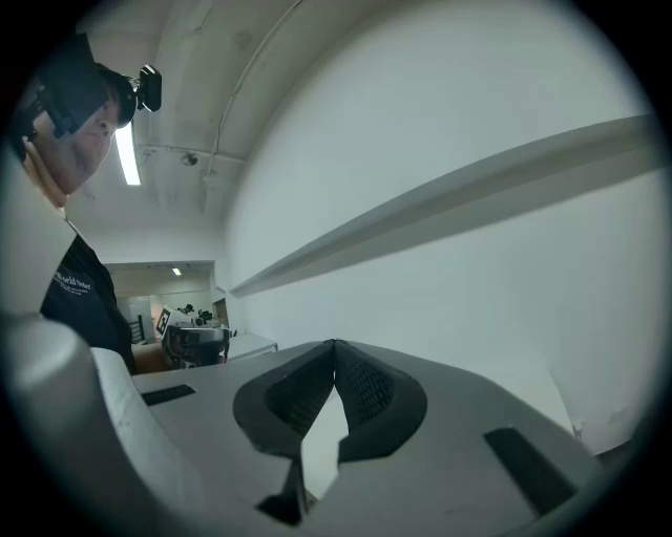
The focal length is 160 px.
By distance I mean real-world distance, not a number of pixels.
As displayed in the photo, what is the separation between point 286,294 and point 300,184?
992 millimetres

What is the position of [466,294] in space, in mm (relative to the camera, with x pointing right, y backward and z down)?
(518, -519, 110)

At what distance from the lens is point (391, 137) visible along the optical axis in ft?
1.685

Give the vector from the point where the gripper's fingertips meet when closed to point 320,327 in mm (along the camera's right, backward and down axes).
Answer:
(-107, -1031, 406)

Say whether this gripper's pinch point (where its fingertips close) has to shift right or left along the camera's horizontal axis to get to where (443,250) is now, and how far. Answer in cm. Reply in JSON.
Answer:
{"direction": "right", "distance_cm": 45.6}

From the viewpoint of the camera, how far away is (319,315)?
113.7cm

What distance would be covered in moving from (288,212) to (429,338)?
1104 millimetres

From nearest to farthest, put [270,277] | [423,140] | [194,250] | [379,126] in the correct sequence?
1. [423,140]
2. [379,126]
3. [270,277]
4. [194,250]

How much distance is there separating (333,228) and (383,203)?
0.268m

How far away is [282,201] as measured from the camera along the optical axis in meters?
1.081

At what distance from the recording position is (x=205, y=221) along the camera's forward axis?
2742 mm

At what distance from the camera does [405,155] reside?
48.6cm

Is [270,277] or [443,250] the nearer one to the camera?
[443,250]

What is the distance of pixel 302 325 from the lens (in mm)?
1299

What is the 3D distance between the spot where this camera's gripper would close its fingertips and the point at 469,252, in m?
0.676

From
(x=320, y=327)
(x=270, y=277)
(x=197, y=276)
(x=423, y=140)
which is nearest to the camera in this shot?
(x=423, y=140)

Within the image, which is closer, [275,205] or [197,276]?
[275,205]

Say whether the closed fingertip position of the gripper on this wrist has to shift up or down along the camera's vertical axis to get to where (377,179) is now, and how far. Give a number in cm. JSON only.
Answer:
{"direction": "up", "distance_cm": 40.0}

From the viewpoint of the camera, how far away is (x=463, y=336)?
516mm

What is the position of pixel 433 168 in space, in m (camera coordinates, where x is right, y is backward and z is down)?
(0.323, -0.428, -0.327)

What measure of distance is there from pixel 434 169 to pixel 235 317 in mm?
3625

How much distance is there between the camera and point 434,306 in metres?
0.613

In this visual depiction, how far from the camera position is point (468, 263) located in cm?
51.5

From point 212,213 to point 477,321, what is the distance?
13.977ft

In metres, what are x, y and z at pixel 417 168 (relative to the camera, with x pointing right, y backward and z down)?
(0.284, -0.465, -0.344)

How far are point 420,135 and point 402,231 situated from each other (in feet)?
1.348

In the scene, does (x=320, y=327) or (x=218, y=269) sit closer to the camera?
(x=320, y=327)
